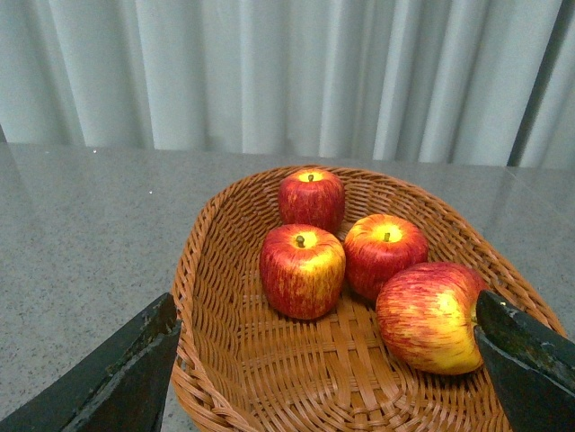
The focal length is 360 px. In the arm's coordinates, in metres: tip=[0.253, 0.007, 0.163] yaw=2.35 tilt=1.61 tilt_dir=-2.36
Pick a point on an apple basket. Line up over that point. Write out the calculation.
Apple basket: pixel (211, 269)
Going straight down, the gripper lands: below the picture
Error right in the picture ≈ -0.066 m
Error up in the picture ≈ 0.157 m
Picture right, in the arm's axes = (cos(yaw), sin(yaw)) = (cos(2.35), sin(2.35)) = (-0.703, 0.711)
Picture up, in the arm's axes = (-sin(yaw), cos(yaw)) = (-0.711, -0.703)
Move = error right × picture right + error up × picture up = -0.066 × (-0.703, 0.711) + 0.157 × (-0.711, -0.703) = (-0.065, -0.157) m
New position = tip + move = (0.253, 0.007) + (-0.065, -0.157) = (0.188, -0.150) m
Length of the move = √((-0.065)² + (-0.157)²) = 0.170 m
Lined up to begin with (within 0.02 m)? 0.170 ≥ 0.02, so no
